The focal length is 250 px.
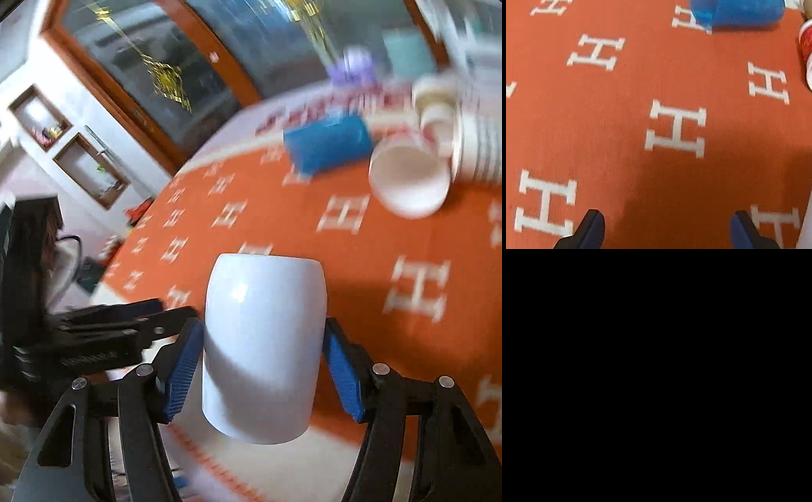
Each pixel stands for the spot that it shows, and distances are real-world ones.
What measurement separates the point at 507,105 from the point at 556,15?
0.14 m

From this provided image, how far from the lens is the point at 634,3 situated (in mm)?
299

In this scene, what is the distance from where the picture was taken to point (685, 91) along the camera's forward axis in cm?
23.2

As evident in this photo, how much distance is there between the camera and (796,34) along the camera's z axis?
313mm

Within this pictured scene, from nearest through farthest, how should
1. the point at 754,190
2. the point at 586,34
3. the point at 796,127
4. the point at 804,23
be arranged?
1. the point at 754,190
2. the point at 796,127
3. the point at 586,34
4. the point at 804,23

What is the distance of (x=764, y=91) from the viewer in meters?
0.24

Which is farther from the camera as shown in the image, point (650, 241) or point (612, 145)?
point (612, 145)

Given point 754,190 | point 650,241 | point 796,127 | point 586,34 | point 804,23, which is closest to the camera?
point 650,241

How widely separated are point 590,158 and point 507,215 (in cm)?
8.1

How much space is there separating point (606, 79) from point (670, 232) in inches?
5.75

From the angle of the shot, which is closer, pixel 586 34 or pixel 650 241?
pixel 650 241

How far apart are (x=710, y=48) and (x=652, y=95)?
96 mm

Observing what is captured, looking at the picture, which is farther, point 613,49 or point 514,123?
point 613,49

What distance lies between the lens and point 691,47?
26.5cm

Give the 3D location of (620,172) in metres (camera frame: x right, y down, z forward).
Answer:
(-0.029, 0.036, 0.184)

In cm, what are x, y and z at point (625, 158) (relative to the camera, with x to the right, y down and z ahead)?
(-2.6, 2.6, 19.1)

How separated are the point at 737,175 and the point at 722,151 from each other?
24 millimetres

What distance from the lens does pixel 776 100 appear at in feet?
0.79

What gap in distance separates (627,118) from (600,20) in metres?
0.14

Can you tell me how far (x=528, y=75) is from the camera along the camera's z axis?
0.22 meters

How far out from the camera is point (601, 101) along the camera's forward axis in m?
0.22

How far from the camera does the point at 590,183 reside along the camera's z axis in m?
0.18

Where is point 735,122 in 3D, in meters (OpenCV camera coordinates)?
(0.069, -0.003, 0.221)
